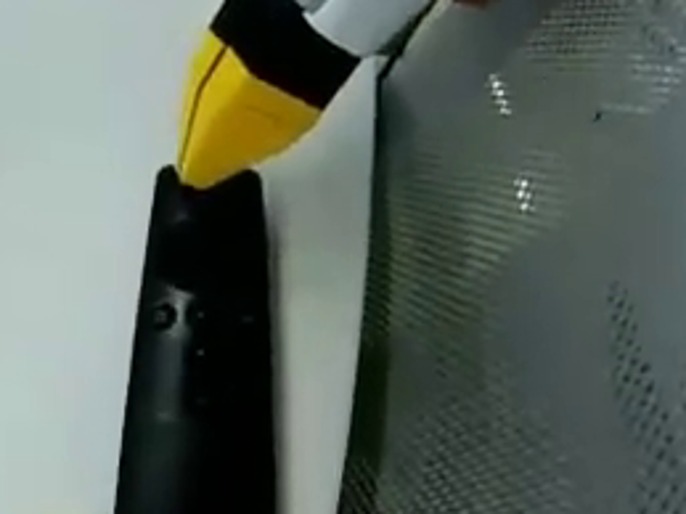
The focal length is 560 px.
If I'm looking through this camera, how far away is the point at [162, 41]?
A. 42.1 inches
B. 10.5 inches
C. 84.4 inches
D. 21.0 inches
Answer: B. 10.5 inches
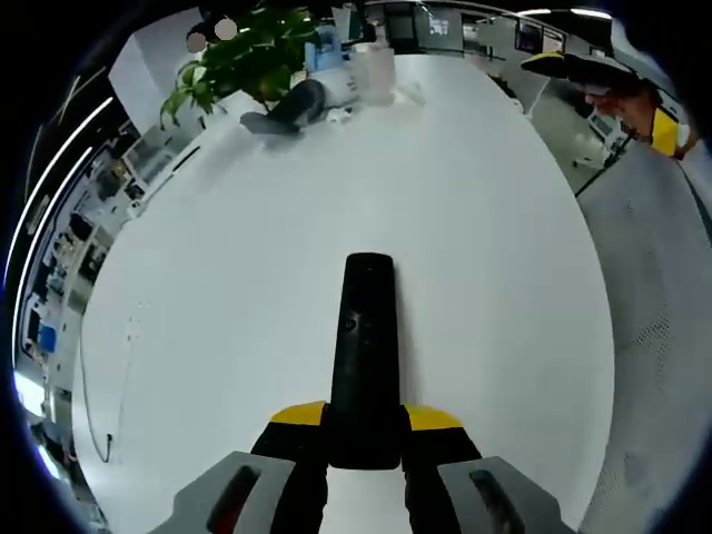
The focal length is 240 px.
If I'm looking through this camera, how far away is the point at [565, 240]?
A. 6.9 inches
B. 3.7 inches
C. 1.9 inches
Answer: A. 6.9 inches
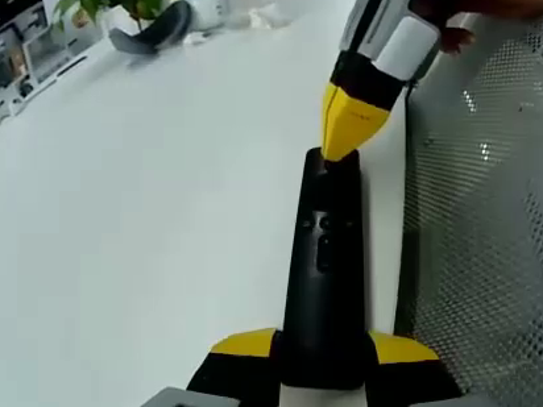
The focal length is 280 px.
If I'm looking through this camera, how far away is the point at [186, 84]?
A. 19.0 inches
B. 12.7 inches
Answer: B. 12.7 inches
